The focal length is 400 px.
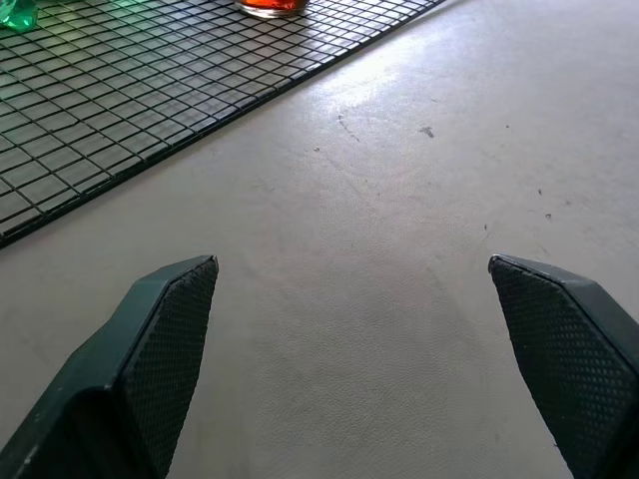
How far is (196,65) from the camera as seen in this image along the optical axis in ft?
0.71

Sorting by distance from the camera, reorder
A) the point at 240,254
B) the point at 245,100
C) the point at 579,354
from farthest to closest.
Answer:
the point at 245,100
the point at 240,254
the point at 579,354

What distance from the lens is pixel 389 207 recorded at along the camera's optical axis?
0.16 meters

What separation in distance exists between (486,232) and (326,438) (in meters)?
0.10

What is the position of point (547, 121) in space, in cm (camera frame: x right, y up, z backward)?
(12.8, 6.6, -22.1)

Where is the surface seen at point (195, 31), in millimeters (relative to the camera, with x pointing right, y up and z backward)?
(-77, 129, -243)

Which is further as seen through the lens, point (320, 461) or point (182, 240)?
point (182, 240)

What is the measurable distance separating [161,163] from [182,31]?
12.6 cm

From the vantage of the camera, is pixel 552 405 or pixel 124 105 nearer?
pixel 552 405

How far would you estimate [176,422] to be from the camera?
0.07 meters

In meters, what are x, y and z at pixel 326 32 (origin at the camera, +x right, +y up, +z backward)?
(0.004, 0.136, -0.259)

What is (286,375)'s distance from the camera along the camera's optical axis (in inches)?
4.45

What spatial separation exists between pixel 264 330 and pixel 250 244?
34 millimetres

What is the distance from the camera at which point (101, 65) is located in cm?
20.7

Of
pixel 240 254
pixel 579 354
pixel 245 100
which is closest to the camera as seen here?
pixel 579 354

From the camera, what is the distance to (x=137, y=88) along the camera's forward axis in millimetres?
196

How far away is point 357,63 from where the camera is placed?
0.24 metres

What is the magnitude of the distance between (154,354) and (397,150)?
0.15m

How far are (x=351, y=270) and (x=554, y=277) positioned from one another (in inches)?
2.80

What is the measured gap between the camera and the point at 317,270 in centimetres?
13.8

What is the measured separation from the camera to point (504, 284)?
0.10 meters
